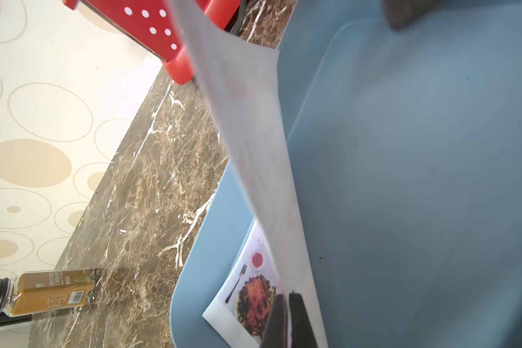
tool tip to the spice jar at (x=38, y=292) along axis: 0.14 m
lateral correction for the grey-blue tray at (x=436, y=121): right
jaw tips to the grey-blue tray at (x=436, y=121) forward along the tool axis: 0.06 m
left or right from the fingertips to the spice jar at (x=38, y=292): left
